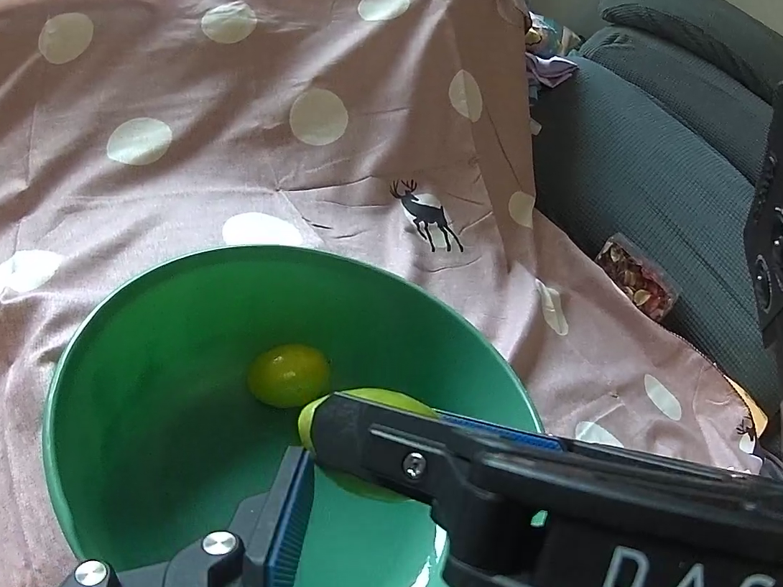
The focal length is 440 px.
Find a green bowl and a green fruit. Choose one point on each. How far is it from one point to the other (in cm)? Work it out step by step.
Green bowl: at (157, 437), depth ~ 19.9 cm
Green fruit: at (289, 375), depth ~ 23.3 cm
Offset in the image plane ~ 7.0 cm
Depth offset = 23.3 - 19.9 = 3.4 cm
Distance = sqrt(offset in the image plane**2 + depth offset**2) = sqrt(7.0**2 + 3.4**2) = 7.8 cm
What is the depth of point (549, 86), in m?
0.638
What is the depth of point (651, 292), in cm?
49.7
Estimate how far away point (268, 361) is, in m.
0.234
